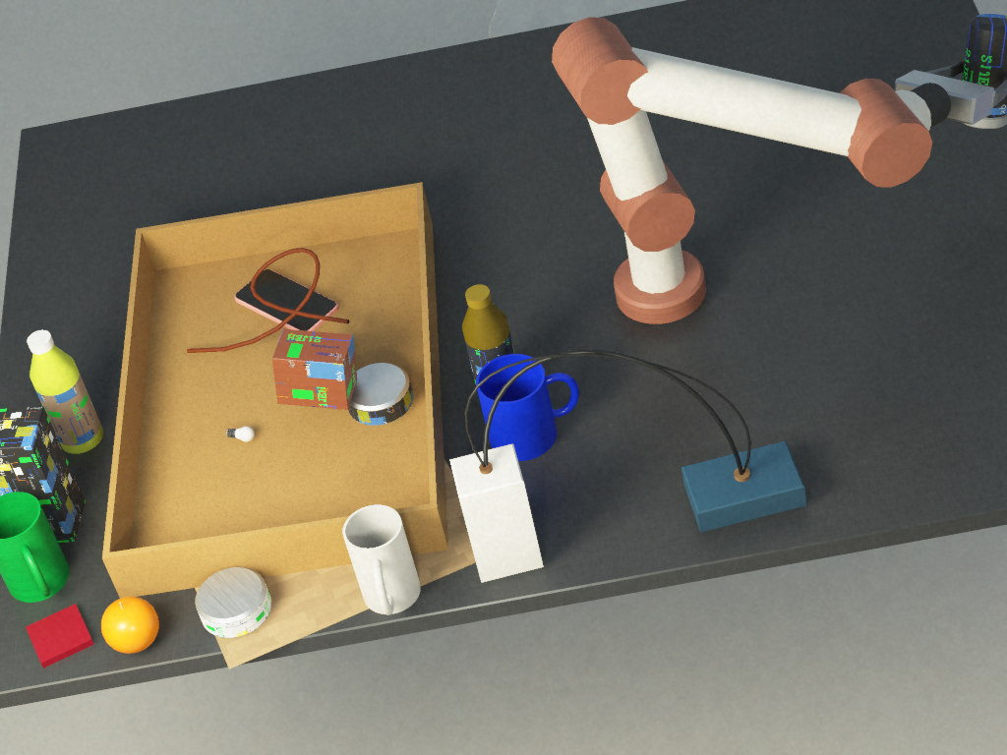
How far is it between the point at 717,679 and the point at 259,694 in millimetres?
776

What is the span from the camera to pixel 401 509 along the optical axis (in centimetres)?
251.9

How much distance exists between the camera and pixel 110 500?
2.606 m

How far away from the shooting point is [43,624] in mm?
2571

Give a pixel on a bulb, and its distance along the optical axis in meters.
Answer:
(241, 434), 2.731 meters

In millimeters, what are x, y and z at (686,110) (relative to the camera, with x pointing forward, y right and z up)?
(2523, 214, 311)

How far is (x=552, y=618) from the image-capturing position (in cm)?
368.1

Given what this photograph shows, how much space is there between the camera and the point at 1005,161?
2.892 metres

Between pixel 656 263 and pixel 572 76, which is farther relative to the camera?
pixel 656 263

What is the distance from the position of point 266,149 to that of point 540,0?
115.2 cm

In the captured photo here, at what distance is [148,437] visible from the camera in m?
2.778

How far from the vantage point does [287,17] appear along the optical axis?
5094 millimetres

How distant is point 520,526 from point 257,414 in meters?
0.475

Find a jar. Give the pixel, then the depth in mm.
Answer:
[987,62], 2724 mm

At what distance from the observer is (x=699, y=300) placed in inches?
109.48

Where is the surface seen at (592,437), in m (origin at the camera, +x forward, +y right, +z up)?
(2.655, 0.109, -0.074)

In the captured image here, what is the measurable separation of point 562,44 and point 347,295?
536 millimetres

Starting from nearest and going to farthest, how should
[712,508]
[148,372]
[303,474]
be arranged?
[712,508]
[303,474]
[148,372]

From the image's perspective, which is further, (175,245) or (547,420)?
(175,245)
